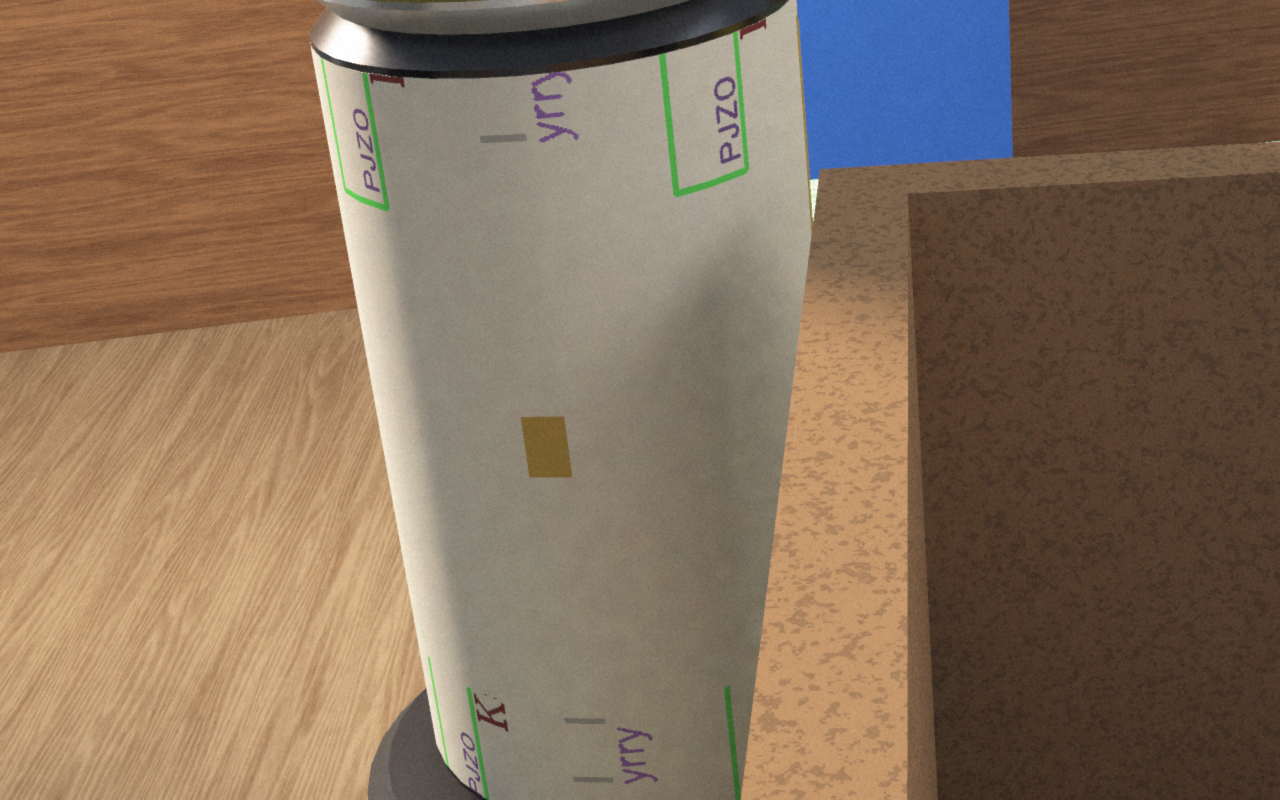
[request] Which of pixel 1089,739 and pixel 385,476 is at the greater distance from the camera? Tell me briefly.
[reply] Probably pixel 385,476.
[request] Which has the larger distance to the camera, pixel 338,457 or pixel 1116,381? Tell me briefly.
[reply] pixel 338,457
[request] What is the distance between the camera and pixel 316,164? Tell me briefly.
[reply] Roughly 9 ft.
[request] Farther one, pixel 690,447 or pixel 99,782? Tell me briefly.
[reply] Pixel 99,782.
